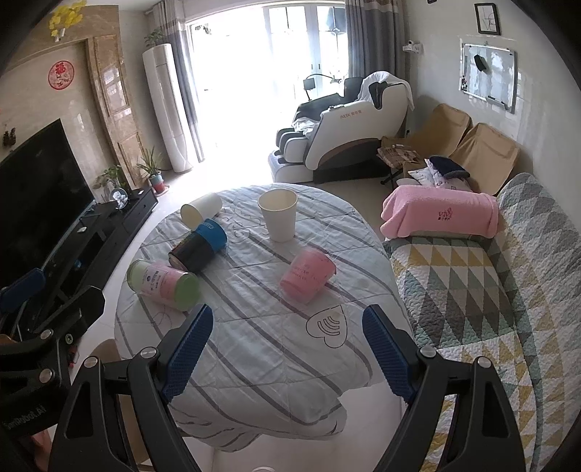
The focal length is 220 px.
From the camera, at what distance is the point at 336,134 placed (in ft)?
5.209

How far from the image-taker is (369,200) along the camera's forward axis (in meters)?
1.725

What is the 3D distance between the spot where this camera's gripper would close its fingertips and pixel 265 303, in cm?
22.6

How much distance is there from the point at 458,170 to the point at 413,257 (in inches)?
30.47

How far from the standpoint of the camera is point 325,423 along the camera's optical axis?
26.1 centimetres

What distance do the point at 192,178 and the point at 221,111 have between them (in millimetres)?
1149

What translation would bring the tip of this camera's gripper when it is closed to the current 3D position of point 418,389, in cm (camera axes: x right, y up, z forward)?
(4.3, -1.0, -7.5)

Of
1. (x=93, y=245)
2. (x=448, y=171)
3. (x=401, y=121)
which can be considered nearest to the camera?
(x=448, y=171)

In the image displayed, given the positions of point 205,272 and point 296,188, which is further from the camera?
point 296,188

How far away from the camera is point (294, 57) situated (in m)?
1.991

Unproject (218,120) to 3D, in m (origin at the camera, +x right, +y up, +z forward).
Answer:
(-0.968, 1.822, 2.703)

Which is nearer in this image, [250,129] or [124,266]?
[124,266]

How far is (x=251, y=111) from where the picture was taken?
2631 mm

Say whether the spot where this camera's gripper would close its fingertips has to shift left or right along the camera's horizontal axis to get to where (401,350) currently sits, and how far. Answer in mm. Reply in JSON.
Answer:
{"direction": "right", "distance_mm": 44}

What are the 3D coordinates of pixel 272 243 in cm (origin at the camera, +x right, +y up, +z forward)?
(-2.8, 1.2, 44.7)

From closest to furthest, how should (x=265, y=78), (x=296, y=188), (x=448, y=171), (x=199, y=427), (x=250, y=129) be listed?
(x=199, y=427) → (x=296, y=188) → (x=448, y=171) → (x=265, y=78) → (x=250, y=129)

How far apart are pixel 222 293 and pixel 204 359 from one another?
0.119 meters

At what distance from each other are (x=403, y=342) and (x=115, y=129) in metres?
2.525

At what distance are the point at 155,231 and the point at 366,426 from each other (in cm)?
85.1

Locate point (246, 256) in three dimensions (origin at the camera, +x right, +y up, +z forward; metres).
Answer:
(-0.076, -0.015, 0.424)

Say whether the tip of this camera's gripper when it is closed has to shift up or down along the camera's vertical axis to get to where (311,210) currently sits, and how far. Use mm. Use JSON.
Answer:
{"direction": "up", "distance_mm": 125}

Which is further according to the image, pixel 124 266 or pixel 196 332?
pixel 124 266

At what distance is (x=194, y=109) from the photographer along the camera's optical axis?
2.239 metres

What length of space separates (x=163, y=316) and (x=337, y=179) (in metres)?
1.910

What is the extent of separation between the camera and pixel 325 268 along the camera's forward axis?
0.325 m

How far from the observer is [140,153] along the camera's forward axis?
1.932m

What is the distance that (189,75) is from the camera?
1.905 m
